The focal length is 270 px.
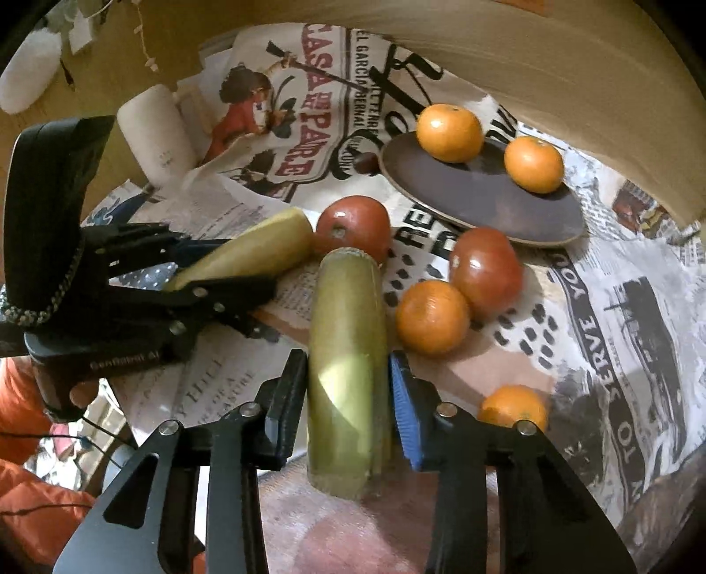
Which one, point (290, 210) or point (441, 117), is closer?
point (290, 210)

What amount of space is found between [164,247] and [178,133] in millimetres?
250

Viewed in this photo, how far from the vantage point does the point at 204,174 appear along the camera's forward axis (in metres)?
0.258

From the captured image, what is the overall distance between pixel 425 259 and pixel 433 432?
0.128 meters

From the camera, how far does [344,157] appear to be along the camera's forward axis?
258 mm

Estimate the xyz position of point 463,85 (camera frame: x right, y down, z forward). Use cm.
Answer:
(13.4, -23.6, 22.2)

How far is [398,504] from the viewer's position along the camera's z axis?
91 mm

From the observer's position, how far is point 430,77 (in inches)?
8.73

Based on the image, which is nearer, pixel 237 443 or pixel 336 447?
pixel 237 443

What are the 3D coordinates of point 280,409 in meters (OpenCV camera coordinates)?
(-0.020, 0.036, 0.077)

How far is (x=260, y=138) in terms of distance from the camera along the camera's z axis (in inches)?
11.64

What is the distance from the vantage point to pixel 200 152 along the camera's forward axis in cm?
32.8

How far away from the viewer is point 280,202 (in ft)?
0.744

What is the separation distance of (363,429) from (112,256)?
166mm

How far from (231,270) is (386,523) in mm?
153

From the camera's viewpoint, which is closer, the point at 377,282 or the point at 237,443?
the point at 237,443

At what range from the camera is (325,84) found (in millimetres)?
247

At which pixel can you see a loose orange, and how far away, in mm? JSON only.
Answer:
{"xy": [433, 318], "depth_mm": 116}
